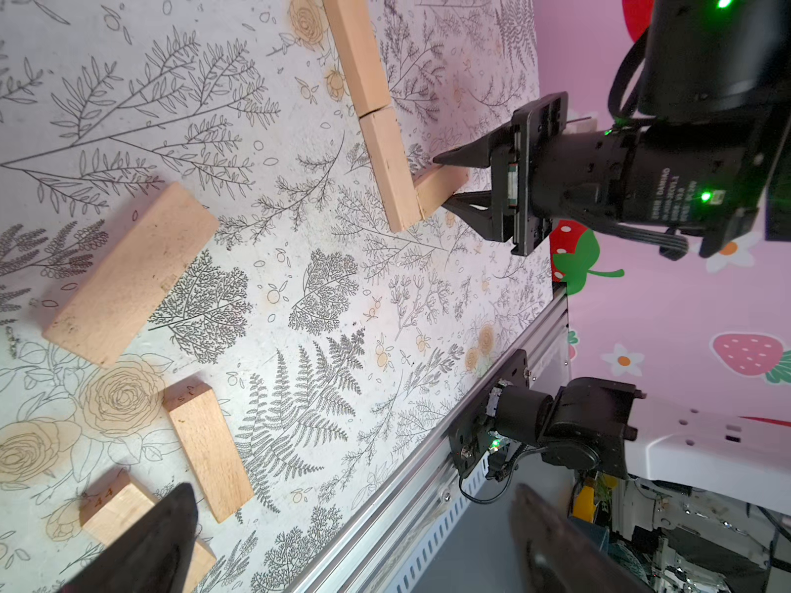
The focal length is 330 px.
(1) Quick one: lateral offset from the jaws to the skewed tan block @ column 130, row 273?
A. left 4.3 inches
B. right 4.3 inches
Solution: A
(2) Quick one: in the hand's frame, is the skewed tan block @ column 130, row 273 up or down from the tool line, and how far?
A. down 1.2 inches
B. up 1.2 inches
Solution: B
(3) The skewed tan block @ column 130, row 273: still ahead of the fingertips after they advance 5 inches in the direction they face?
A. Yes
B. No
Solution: B
